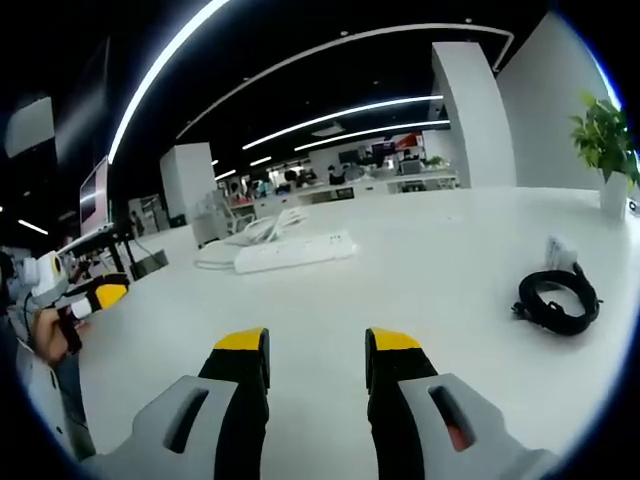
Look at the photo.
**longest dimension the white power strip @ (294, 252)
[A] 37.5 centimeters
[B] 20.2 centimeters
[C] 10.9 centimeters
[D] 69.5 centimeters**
B

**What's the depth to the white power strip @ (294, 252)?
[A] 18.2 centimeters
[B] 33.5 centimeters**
B

